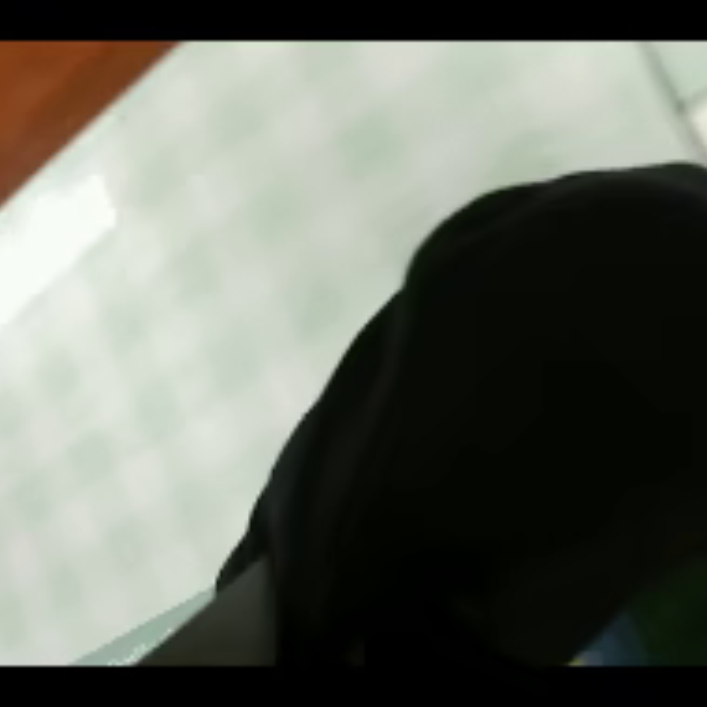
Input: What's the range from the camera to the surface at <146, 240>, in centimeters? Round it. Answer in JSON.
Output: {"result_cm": 68}
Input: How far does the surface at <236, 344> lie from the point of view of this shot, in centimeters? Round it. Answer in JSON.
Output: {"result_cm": 64}
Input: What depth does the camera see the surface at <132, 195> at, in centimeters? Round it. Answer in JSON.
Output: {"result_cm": 68}
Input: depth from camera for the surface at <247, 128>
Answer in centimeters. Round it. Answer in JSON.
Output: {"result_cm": 64}
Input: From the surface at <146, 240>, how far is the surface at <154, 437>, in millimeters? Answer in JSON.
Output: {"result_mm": 157}
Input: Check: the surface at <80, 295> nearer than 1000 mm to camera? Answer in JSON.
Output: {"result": true}
